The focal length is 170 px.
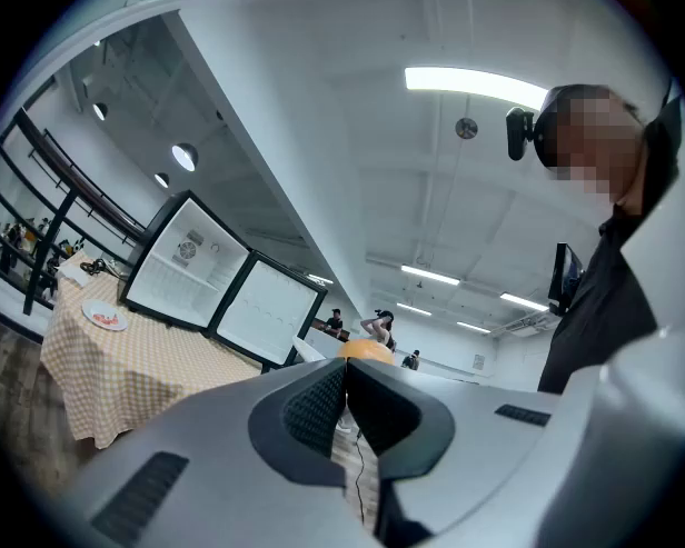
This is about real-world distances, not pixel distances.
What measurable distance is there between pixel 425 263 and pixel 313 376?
4.702 meters

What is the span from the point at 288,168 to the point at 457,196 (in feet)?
8.632

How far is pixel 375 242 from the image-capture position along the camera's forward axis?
4.366 meters

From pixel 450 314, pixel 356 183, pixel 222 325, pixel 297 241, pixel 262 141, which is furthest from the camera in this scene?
pixel 450 314

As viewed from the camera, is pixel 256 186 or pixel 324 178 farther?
pixel 256 186

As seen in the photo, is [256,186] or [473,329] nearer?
[256,186]

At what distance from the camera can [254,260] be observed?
2.449ft

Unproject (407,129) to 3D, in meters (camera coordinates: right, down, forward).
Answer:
(0.901, -2.020, 1.822)

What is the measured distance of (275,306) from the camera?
2.476 feet

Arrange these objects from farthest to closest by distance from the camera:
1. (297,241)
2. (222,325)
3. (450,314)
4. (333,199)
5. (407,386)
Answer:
1. (450,314)
2. (297,241)
3. (333,199)
4. (222,325)
5. (407,386)

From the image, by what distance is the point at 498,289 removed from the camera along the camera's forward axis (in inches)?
141.44

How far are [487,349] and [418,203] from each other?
6.519 m

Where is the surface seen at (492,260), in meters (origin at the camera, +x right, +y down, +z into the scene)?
(3.349, -0.301, 3.020)

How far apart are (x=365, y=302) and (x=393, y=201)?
157.96 inches

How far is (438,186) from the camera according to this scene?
2.375 m

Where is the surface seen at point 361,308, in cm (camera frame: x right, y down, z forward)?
(69.9, 124.5, 593.8)

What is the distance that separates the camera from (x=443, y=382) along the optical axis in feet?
0.219

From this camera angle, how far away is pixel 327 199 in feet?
8.096

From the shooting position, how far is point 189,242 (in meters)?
0.644

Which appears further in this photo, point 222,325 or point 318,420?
point 222,325

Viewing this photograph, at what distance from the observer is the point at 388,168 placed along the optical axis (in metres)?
2.499

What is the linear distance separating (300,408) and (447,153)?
2970 mm

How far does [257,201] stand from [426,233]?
3.950 m
